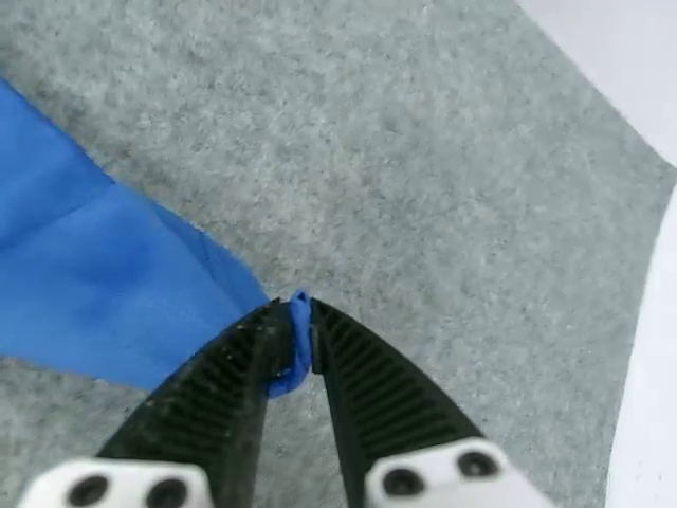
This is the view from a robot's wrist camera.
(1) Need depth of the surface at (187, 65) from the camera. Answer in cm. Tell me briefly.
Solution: 20.6cm.
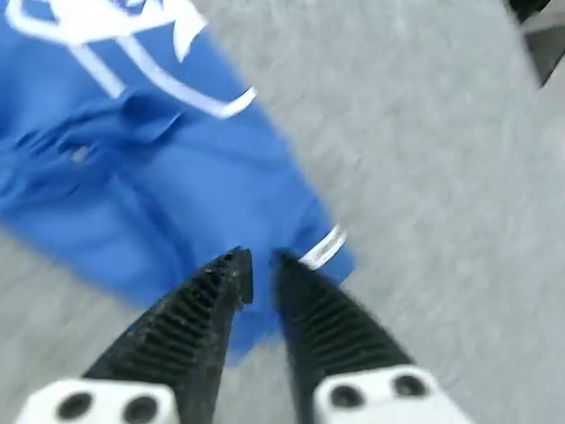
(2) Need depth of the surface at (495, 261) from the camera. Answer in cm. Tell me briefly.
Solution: 34.7cm.
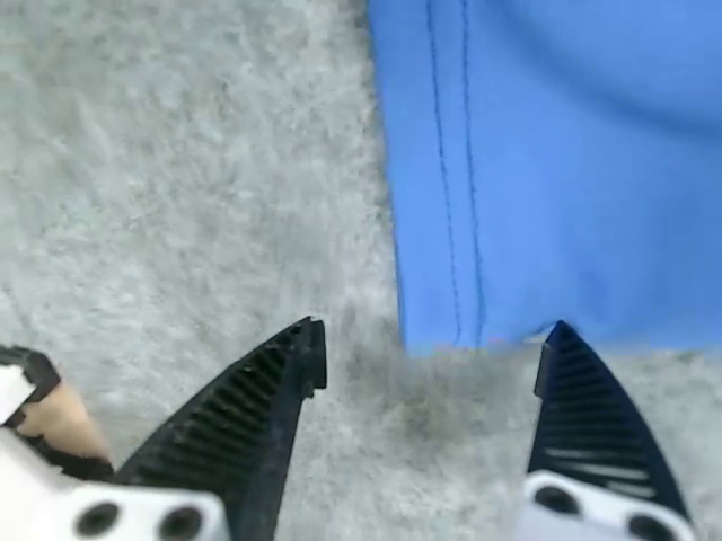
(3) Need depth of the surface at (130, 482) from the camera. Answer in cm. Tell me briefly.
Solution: 7.9cm.
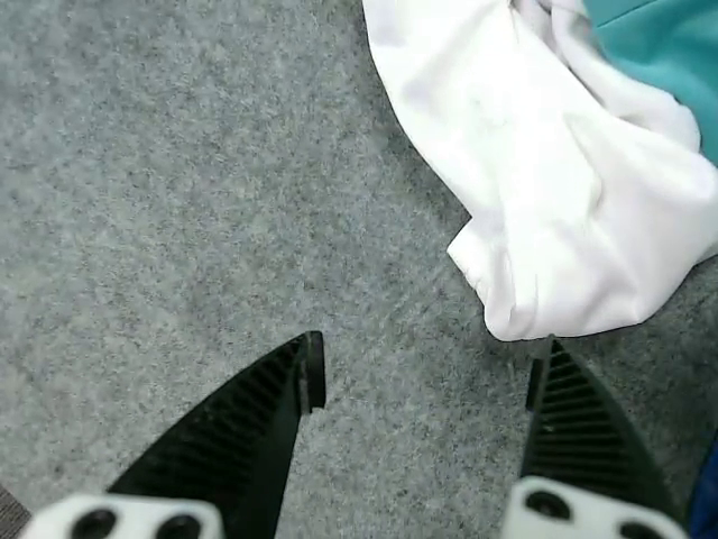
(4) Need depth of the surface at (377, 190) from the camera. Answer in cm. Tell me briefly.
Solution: 21.1cm.
